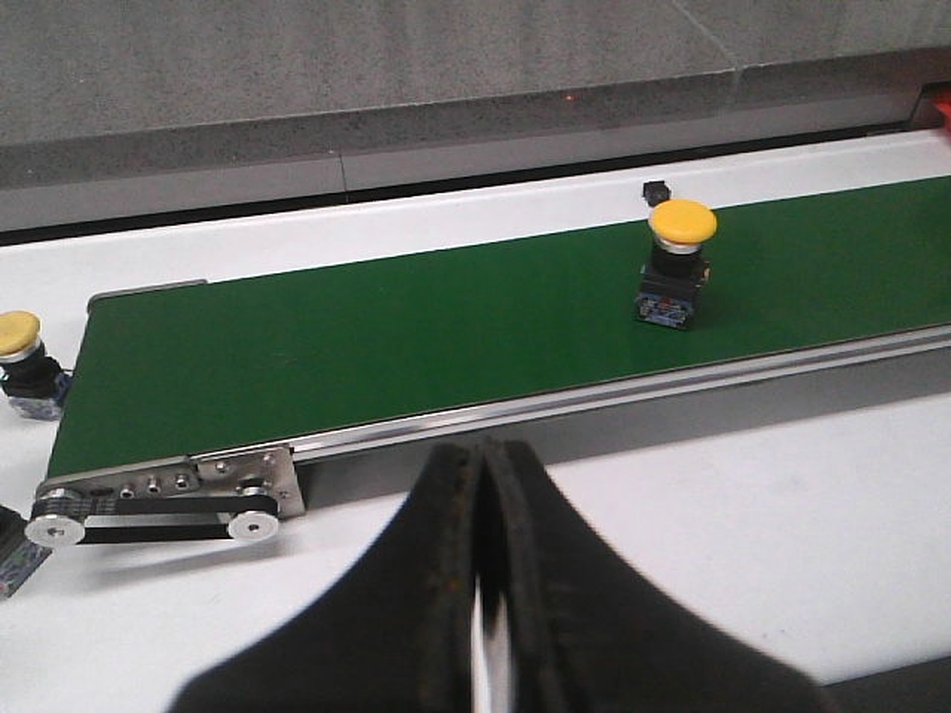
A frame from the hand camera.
The yellow button at (x=681, y=222) measures 4 cm across.
Relative to the camera, the yellow button at (x=681, y=222) sits at a depth of 42 cm.
